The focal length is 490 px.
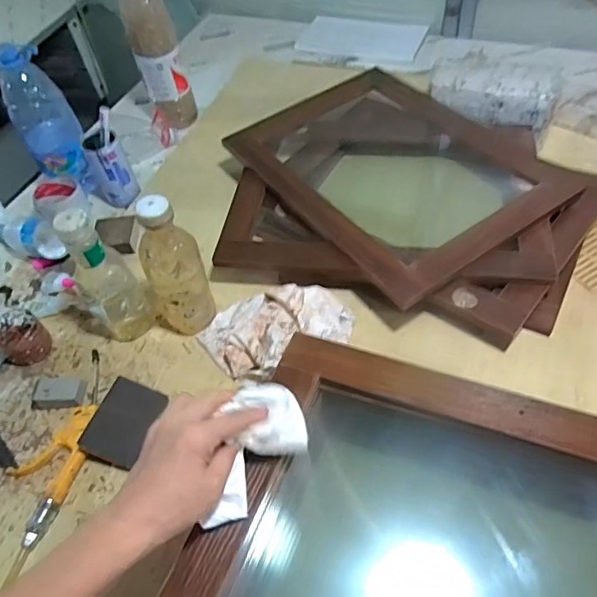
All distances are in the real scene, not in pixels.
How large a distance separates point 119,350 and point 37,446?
165mm

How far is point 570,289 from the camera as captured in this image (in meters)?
0.691

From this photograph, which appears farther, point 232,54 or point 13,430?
point 232,54

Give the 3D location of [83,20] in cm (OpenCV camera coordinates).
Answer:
(-61.7, -78.7, 152.9)

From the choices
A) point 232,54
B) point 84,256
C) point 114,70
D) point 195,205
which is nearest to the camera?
point 84,256

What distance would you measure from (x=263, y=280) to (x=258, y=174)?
17.6cm

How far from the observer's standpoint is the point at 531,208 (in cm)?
69.8

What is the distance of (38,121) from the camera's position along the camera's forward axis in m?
0.883

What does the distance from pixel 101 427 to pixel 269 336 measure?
0.236 meters

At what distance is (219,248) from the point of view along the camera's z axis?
738 millimetres

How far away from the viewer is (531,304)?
641mm

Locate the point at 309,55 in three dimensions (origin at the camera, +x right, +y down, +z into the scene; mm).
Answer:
(26, -563, 1228)

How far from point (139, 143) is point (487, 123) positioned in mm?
700

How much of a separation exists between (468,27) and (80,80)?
121.6 centimetres

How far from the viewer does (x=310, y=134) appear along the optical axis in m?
0.907

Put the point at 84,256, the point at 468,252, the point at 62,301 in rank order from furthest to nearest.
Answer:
the point at 62,301
the point at 468,252
the point at 84,256

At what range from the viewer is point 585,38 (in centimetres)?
118.3

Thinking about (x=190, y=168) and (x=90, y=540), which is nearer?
(x=90, y=540)

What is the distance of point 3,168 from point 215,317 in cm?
136.4

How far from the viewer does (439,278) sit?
636 millimetres

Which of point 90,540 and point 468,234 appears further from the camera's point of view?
point 468,234

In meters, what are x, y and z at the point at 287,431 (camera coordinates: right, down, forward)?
(-0.010, 0.116, 0.410)

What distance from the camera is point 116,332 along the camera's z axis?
711mm
